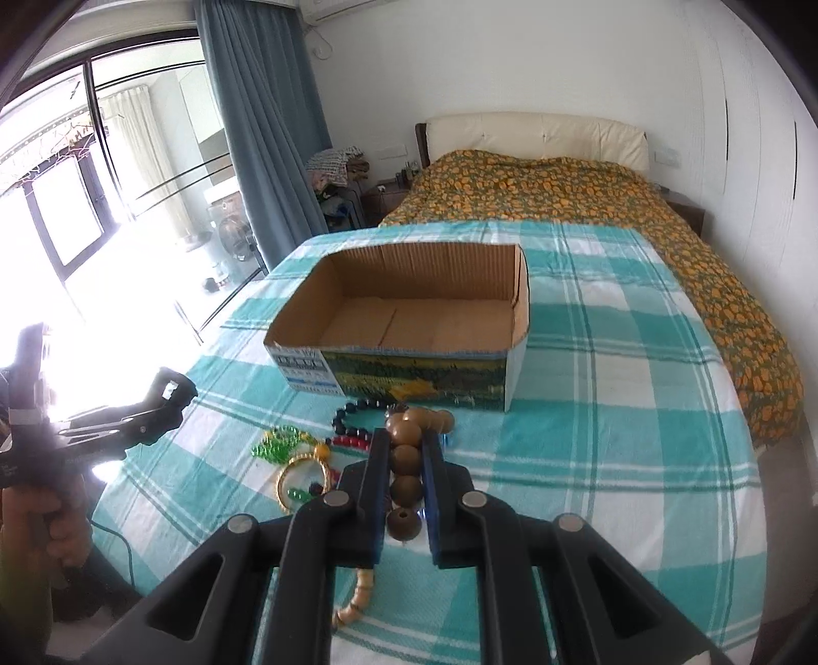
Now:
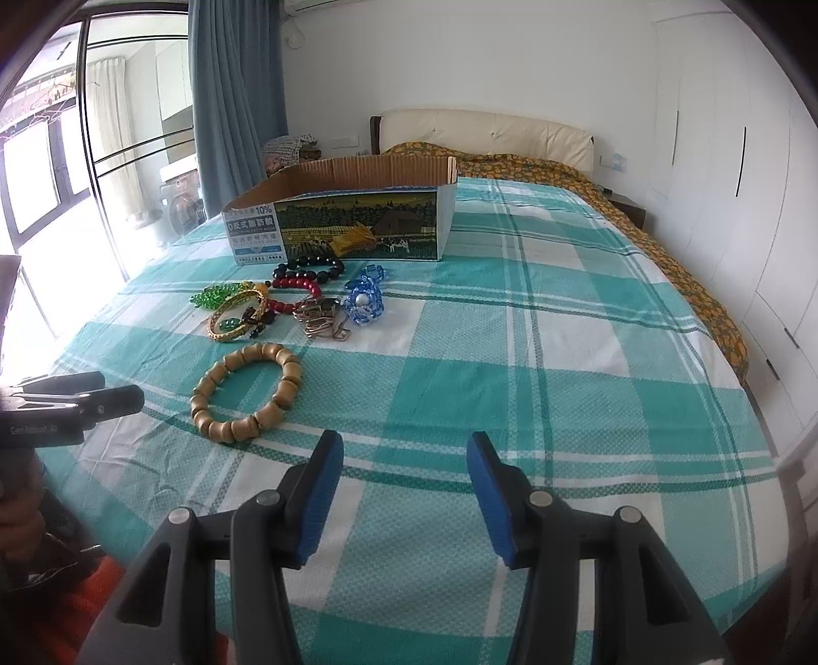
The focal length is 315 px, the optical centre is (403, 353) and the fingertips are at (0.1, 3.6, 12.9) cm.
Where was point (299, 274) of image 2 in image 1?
[360, 434]
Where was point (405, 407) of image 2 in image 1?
[459, 613]
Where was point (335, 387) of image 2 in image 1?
[403, 590]
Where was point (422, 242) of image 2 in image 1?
[489, 398]
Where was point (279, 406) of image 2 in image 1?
[357, 610]
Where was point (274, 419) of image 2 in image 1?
[354, 618]
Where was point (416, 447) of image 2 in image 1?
[464, 645]
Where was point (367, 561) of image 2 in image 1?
out of view
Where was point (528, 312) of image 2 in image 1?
[587, 497]
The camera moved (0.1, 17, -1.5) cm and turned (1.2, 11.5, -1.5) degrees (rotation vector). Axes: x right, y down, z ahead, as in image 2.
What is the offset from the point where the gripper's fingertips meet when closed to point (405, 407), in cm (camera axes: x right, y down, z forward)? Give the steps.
Match in image 1: (459, 613)
Lens distortion: too large to triangulate
Depth by eye ≈ 19.3 cm
Right of the camera = (x - centre x) * depth / focal length = (405 - 403) * 19.3 / 315 = 0.1 cm
Down from the camera = (y - centre y) * depth / focal length = (407 - 353) * 19.3 / 315 = 3.3 cm
From the fingertips = (right, down, depth) - fingertips = (0.1, 3.3, 19.3) - (0.1, 3.6, 12.9) = (0.0, -0.3, 6.4) cm
Between the fingers? no
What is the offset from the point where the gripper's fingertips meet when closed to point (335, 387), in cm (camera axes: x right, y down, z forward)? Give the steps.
Match in image 1: (403, 590)
Lens distortion: too large to triangulate
Depth by eye ≈ 20.8 cm
Right of the camera = (x - centre x) * depth / focal length = (335 - 403) * 20.8 / 315 = -4.5 cm
Down from the camera = (y - centre y) * depth / focal length = (387 - 353) * 20.8 / 315 = 2.2 cm
From the fingertips = (right, down, depth) - fingertips = (-4.5, 2.2, 20.8) - (0.1, 3.6, 12.9) = (-4.6, -1.4, 7.9) cm
Between the fingers? no
